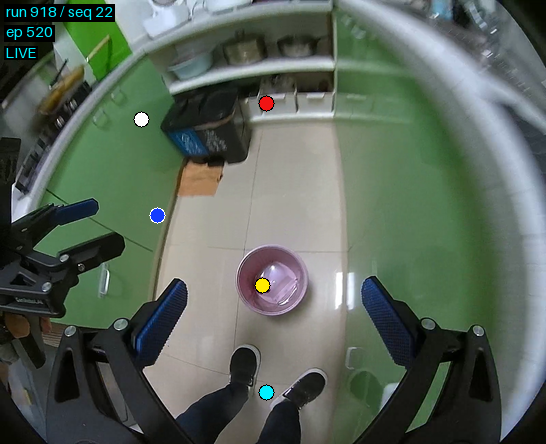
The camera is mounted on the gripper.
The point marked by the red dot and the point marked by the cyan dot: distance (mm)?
1433 mm.
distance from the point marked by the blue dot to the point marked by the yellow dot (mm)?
655 mm.
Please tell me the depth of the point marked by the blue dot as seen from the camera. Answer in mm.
968 mm.
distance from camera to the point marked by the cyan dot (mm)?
666 mm.
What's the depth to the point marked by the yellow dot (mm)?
743 mm.
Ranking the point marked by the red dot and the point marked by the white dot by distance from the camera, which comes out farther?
The point marked by the red dot.
